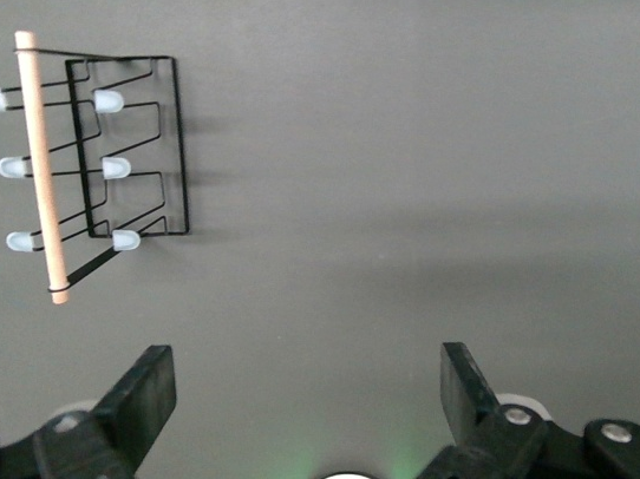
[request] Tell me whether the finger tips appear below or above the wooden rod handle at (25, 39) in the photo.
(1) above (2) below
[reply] 2
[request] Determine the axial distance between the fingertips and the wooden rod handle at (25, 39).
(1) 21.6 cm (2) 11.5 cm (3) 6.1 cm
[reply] 1
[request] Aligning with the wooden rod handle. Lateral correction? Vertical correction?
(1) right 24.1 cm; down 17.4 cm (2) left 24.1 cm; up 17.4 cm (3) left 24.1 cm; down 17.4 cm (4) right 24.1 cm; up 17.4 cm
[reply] 2
